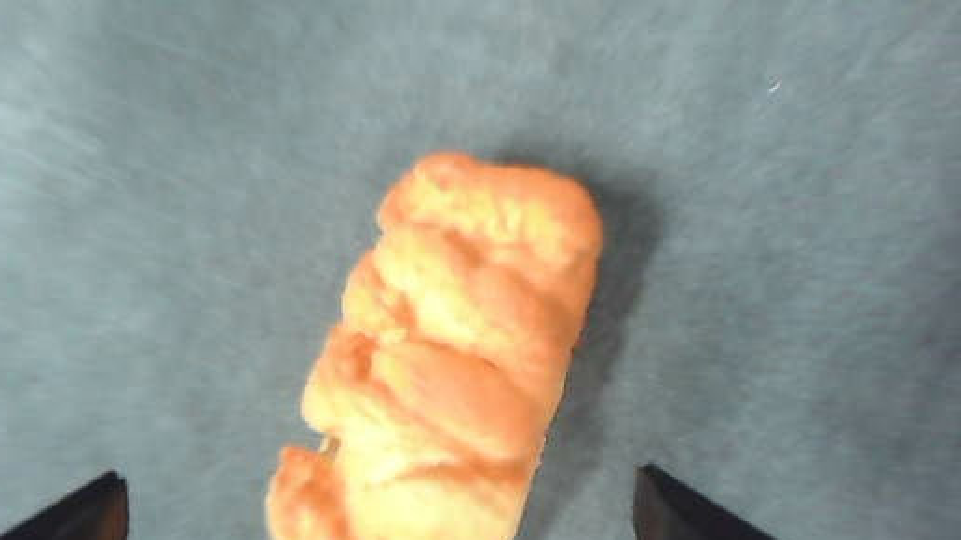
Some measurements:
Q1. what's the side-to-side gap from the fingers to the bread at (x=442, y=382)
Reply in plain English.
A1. Roughly 0.013 m to the right for the bread at (x=442, y=382).

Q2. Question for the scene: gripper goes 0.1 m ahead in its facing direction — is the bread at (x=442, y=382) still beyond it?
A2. No

